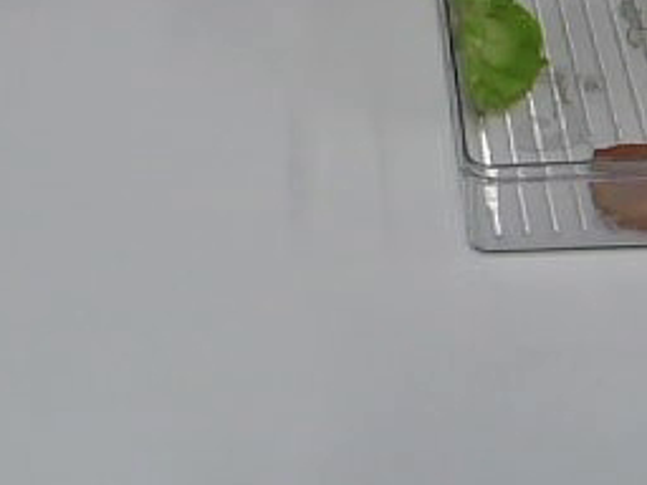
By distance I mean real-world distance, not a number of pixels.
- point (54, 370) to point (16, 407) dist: 20 millimeters.
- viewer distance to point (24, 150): 520 millimeters.
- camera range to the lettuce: 521 millimeters.
